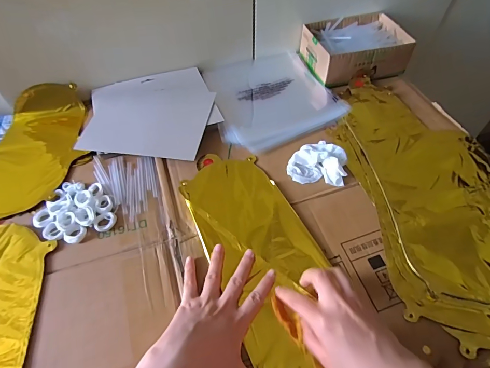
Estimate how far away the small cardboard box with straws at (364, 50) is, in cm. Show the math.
Opposite edges: (301, 59), (414, 39)
True size ≈ 23.0 cm
Apparent size = √((414 - 301)² + (59 - 39)²) = 115 px
Focal length ≈ 320 px
Depth = focal length × true size / apparent size = 320 × 23.0 / 115 = 64.0 cm
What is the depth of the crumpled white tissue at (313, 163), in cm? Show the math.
Opposite edges: (287, 162), (347, 162)
True size ≈ 9.0 cm
Apparent size = 347 - 287 = 60 px
Depth = focal length × true size / apparent size = 320 × 9.0 / 60 = 48.0 cm
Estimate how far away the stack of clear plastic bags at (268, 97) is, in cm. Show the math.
Opposite edges: (223, 140), (343, 100)
True size ≈ 23.4 cm
Apparent size = √((343 - 223)² + (140 - 100)²) = 126 px
Depth = focal length × true size / apparent size = 320 × 23.4 / 126 = 59.4 cm
